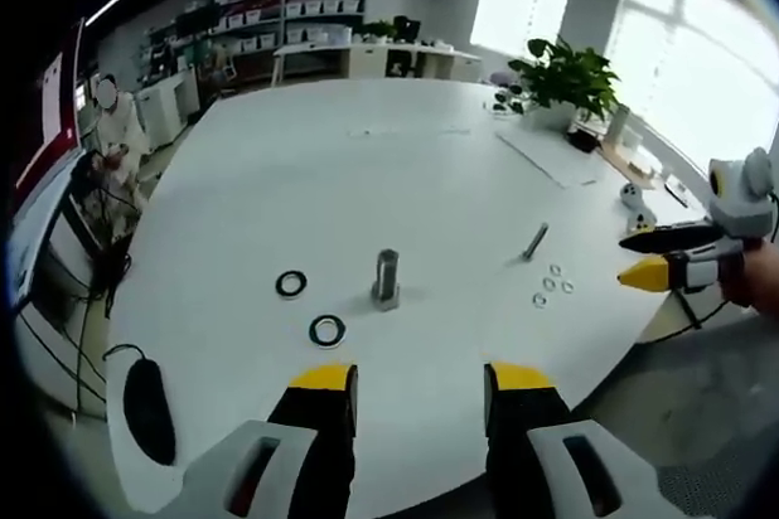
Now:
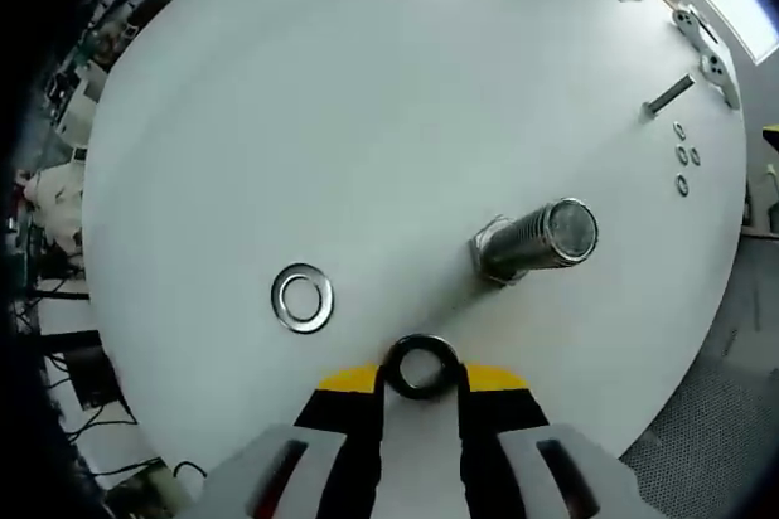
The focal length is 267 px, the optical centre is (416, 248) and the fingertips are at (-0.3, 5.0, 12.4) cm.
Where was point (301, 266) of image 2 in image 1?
[298, 273]
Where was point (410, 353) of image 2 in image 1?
[325, 320]
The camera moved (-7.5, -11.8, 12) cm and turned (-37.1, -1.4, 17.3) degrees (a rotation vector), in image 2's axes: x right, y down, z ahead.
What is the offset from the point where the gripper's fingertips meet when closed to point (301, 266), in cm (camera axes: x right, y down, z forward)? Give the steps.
Same point in image 1: (298, 273)
Lens distortion: small
Corrected for the turn = (298, 273) rotated by (37.1, 1.4, -17.3) degrees = (278, 128)
Parallax in y = 128 - 266 = -138 px
Pixels from centre = 128 - 248 = -120 px
Depth = (focal length · move down - pixels from centre · move ahead) / parallax = (267 · (-11.8) - (-120) · 12) / (-138) = (-3150.6 - (-1440)) / (-138) = -1710.6 / (-138) = 12.4 cm
Right of the camera ≈ -5.7 cm
Down from the camera ≈ 0.9 cm
From the fingertips = (right, down, depth) - fingertips = (-5.7, 0.9, 12.4) - (-0.3, 5.0, 12.4) = (-5.4, -4.1, 0.0) cm
If I closed now, would that point be between the fingertips? no
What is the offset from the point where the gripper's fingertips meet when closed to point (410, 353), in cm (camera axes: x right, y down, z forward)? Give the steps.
Same point in image 1: (325, 320)
Lens distortion: small
Corrected for the turn = (325, 320) rotated by (37.1, 1.4, -17.3) degrees = (330, 167)
Parallax in y = 167 - 353 = -186 px
Pixels from centre = 167 - 248 = -81 px
Depth = (focal length · move down - pixels from centre · move ahead) / parallax = (267 · (-11.8) - (-81) · 12) / (-186) = (-3150.6 - (-972)) / (-186) = -2178.6 / (-186) = 11.7 cm
Right of the camera ≈ -0.3 cm
Down from the camera ≈ 4.8 cm
From the fingertips = (right, down, depth) - fingertips = (-0.3, 4.8, 11.7) - (-0.3, 5.0, 12.4) = (0.0, -0.2, -0.7) cm
If I closed now, would that point be between the fingertips? yes
